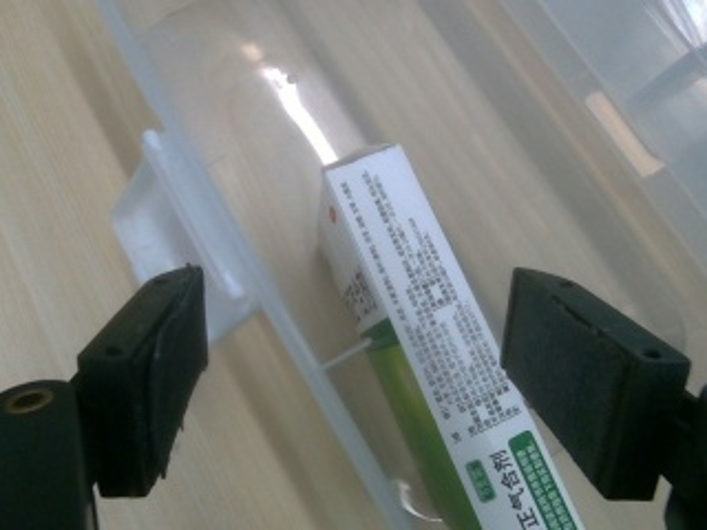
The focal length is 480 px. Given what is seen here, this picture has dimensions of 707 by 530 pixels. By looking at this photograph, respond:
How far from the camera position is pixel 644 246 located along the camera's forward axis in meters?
0.270

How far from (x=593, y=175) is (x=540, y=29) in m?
0.094

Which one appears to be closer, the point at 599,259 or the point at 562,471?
the point at 562,471

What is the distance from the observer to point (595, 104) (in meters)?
0.285

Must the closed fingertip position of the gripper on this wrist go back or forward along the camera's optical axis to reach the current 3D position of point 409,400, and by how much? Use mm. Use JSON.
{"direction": "forward", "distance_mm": 43}

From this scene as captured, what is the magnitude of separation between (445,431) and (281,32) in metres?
0.236

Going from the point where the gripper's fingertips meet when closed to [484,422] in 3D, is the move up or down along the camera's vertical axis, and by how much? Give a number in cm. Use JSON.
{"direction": "down", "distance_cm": 3.9}

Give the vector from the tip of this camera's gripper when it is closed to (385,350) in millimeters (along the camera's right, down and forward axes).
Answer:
(12, 22, 49)

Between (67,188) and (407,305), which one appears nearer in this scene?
(407,305)

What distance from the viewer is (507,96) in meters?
0.280

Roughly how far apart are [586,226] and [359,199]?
168mm

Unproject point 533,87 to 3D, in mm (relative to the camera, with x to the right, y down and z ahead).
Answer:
(102, -102, 284)

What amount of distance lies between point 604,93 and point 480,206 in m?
0.104

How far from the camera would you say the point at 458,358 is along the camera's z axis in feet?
0.477

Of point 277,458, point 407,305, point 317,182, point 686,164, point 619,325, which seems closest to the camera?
point 619,325

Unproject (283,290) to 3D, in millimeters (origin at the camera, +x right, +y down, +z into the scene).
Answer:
(-36, 13, 243)

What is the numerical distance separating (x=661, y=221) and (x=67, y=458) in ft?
0.988

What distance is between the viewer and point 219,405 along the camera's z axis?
22.7 centimetres

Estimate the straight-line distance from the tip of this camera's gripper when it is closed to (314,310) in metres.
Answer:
0.132

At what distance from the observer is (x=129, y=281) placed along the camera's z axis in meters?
0.235

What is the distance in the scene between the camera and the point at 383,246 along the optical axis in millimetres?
151

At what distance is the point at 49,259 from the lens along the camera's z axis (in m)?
0.232

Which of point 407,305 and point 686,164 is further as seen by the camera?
point 686,164

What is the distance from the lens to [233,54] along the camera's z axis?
0.268 m

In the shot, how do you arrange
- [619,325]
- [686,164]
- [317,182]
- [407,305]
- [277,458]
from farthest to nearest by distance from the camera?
[686,164] > [317,182] > [277,458] > [407,305] > [619,325]

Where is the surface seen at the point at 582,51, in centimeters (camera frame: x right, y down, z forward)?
(13.3, -12.5, 29.2)

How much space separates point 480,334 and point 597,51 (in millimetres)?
230
